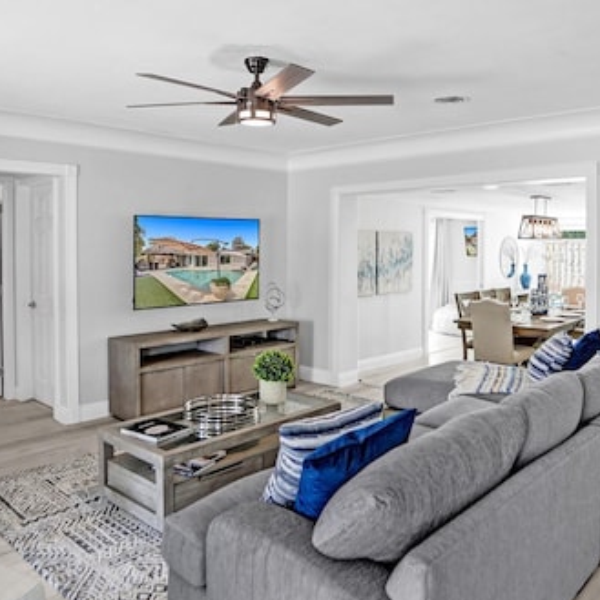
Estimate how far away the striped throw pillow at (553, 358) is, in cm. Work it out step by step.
Opposite edges: (566, 332), (535, 379)
True size ≈ 36.1 cm
Apparent size = √((566 - 535)² + (379 - 332)²) = 56 px
Focal length ≈ 610 px
Distance = focal length × true size / apparent size = 610 × 36.1 / 56 = 393.2 cm
